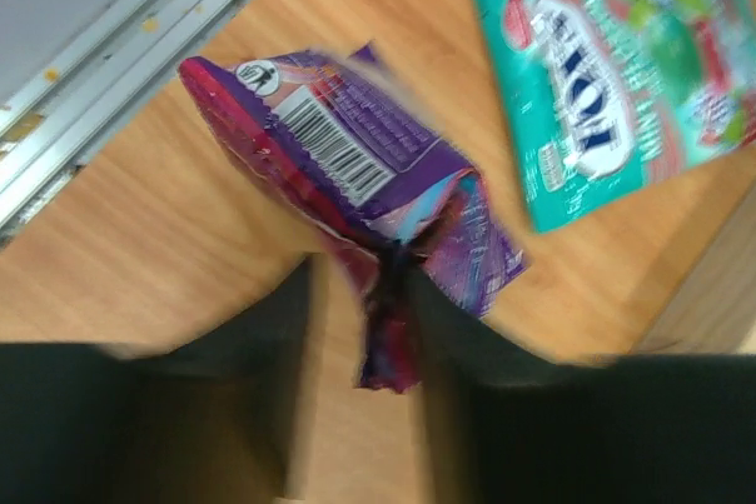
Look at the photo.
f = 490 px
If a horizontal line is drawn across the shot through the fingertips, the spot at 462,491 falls below it.
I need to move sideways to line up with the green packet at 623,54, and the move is 13.2 cm to the right.
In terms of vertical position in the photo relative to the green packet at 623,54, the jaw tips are further down.
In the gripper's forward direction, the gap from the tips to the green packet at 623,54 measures 14.3 cm.
